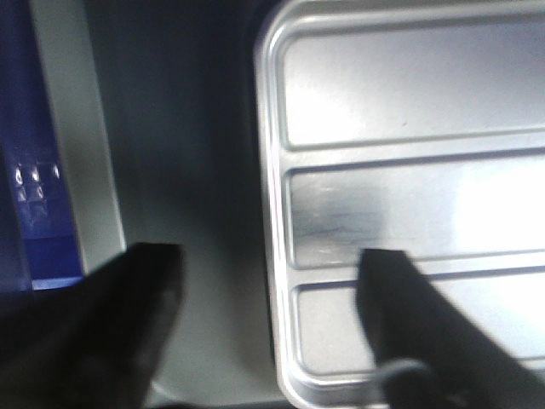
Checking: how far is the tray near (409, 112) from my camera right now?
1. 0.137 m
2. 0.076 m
1.
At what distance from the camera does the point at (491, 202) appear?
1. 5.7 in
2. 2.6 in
1.
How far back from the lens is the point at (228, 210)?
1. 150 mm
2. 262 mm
1.
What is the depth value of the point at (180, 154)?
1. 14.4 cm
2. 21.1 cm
1.
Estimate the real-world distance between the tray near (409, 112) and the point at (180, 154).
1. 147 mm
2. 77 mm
2.
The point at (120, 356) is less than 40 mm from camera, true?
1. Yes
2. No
2.
